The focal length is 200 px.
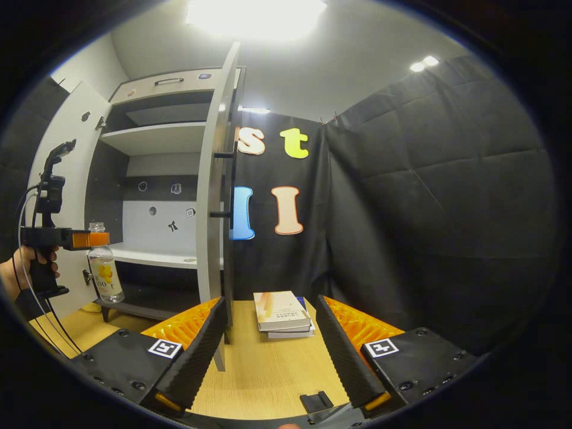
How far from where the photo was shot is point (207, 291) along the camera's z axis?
0.23 m

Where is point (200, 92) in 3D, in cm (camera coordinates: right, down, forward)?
(-27.9, -48.0, 47.3)

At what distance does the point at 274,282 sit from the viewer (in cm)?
106.6

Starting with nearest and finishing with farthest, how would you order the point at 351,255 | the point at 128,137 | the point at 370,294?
the point at 128,137 < the point at 370,294 < the point at 351,255

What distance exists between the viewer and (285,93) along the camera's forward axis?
3.938 ft

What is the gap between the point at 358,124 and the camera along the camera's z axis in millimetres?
983

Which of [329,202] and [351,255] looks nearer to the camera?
[351,255]

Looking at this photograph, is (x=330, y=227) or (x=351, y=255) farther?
(x=330, y=227)

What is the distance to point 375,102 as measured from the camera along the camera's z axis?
841mm

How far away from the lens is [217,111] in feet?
0.78

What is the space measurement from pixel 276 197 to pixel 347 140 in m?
0.61

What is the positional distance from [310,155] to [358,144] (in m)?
0.37

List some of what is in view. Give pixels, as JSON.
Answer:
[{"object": "wooden table", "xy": [258, 375]}, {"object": "bottle", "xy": [105, 271]}]

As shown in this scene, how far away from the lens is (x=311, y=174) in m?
1.23

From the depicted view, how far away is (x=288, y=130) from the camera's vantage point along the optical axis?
1.22 meters

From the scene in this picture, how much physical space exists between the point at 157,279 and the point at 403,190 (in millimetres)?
1170

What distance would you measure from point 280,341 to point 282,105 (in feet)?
5.46

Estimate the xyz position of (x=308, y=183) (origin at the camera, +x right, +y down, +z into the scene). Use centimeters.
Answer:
(15.1, -22.5, 121.6)
